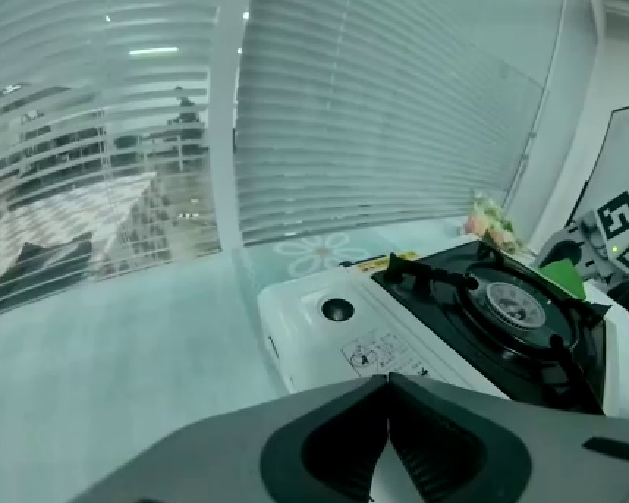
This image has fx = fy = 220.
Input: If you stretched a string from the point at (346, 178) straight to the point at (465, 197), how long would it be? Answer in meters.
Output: ~0.479 m
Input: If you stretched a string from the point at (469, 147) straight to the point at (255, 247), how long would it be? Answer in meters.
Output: ~0.632 m
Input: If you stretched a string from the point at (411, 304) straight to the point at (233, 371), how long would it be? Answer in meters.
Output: ~0.172 m
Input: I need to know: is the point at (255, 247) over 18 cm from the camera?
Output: yes
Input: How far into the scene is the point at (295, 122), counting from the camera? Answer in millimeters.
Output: ~344 mm
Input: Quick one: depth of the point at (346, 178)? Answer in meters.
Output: ~0.428 m
